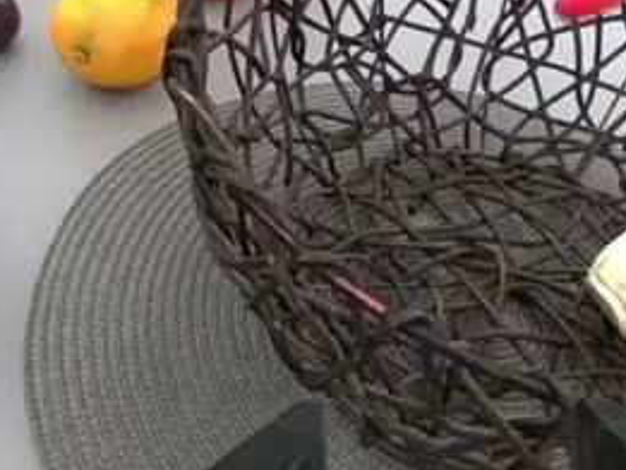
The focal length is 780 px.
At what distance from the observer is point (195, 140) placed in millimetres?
215

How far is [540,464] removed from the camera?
182 millimetres

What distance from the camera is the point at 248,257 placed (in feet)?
0.70

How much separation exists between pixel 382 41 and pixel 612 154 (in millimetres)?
137

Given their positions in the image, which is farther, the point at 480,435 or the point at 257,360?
the point at 257,360

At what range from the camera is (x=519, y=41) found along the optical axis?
1.349 ft

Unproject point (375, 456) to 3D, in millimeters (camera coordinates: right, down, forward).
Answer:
(23, 79, 272)

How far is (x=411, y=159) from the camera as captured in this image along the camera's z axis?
39.4 cm

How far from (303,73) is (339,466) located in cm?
18.1

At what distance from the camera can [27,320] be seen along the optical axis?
0.968ft

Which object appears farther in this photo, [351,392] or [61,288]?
[61,288]

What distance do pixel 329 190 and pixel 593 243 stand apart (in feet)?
0.43

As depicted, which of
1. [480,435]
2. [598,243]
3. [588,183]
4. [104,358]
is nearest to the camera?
[480,435]

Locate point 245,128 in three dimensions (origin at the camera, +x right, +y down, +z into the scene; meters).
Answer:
(-0.027, -0.044, 0.331)

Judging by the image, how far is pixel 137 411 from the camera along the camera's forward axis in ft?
0.89

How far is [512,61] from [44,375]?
12.17 inches

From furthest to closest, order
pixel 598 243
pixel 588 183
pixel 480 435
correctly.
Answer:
pixel 588 183
pixel 598 243
pixel 480 435

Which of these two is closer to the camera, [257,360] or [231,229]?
[231,229]

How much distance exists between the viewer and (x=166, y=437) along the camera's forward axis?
26.6 cm

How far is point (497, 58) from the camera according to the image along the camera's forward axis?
413 millimetres

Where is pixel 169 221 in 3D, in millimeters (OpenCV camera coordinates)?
(-61, -5, 343)

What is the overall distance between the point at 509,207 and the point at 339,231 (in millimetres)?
93

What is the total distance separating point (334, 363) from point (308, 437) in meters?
0.12
